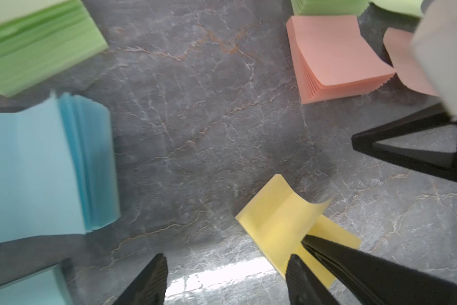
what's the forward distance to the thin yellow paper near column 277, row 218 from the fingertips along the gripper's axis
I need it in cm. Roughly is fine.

6 centimetres

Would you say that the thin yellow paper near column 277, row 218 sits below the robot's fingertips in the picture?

No

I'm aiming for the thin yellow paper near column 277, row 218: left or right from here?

Right

